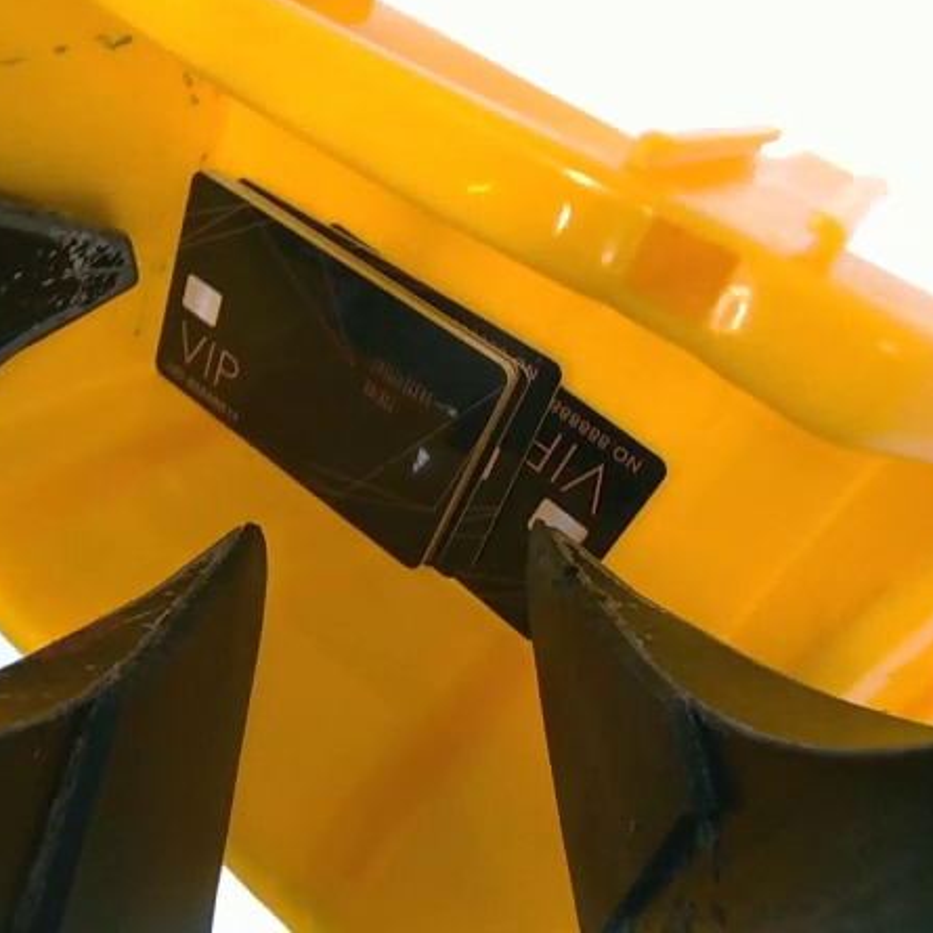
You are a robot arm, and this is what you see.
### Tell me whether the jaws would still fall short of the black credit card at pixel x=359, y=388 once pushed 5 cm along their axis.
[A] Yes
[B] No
B

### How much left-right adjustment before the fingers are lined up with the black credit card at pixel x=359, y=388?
0.8 cm to the left.

